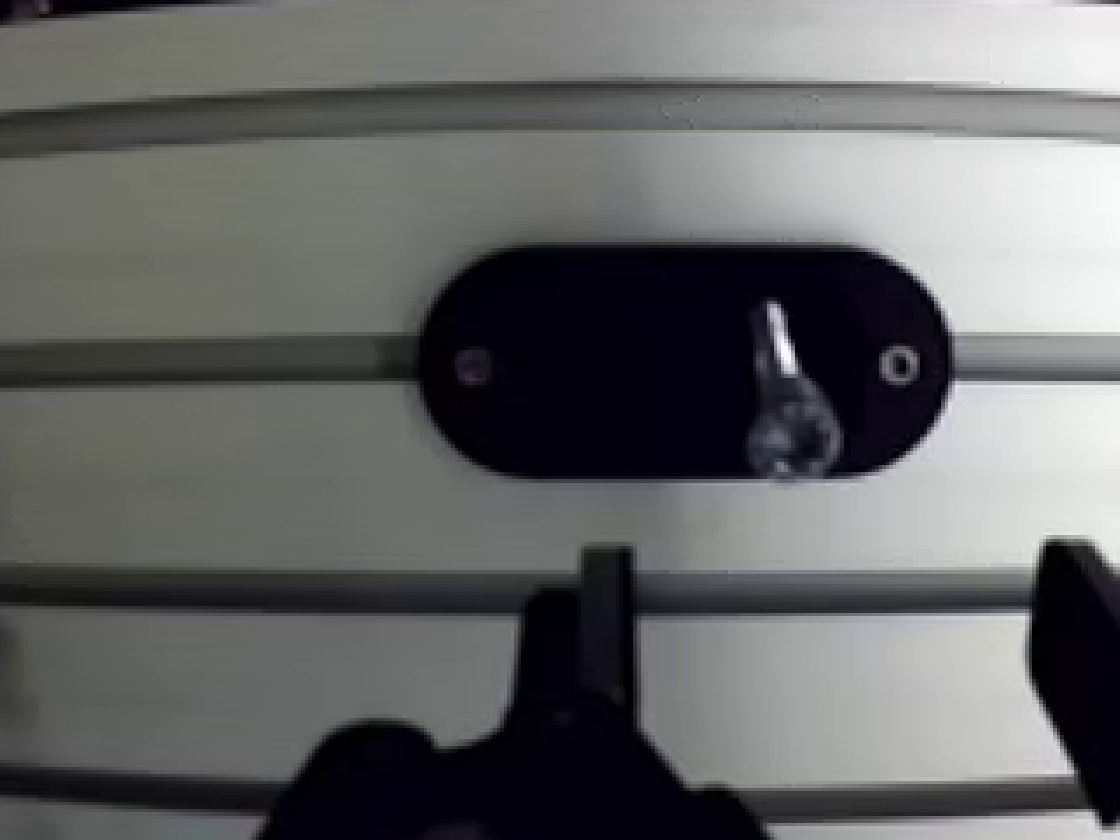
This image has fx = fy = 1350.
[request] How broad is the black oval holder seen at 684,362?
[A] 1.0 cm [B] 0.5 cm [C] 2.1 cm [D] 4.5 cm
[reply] D
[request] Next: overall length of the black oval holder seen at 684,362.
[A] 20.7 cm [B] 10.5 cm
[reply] B
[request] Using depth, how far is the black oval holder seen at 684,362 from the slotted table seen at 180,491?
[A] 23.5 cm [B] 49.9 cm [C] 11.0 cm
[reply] C
